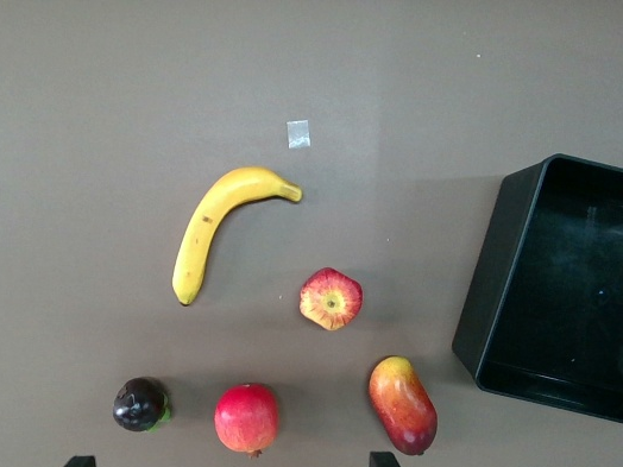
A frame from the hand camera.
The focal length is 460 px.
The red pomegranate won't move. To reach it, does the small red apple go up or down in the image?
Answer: Down.
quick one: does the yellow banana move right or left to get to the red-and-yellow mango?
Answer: Right.
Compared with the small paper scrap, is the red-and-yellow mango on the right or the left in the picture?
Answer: Right.
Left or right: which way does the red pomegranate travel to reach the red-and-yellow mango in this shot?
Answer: Right.
